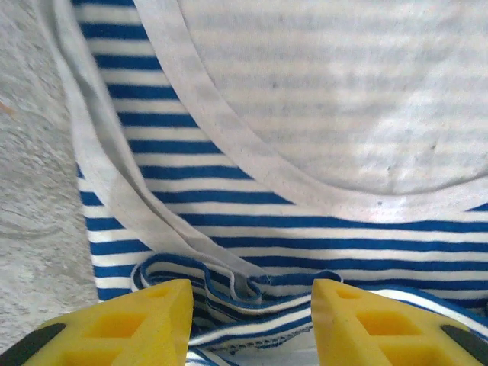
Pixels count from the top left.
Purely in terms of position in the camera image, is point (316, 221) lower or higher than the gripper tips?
higher
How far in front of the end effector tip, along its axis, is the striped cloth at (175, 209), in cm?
2.9 centimeters
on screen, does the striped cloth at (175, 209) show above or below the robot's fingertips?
above
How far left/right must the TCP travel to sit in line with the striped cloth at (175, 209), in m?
0.029 meters to the left
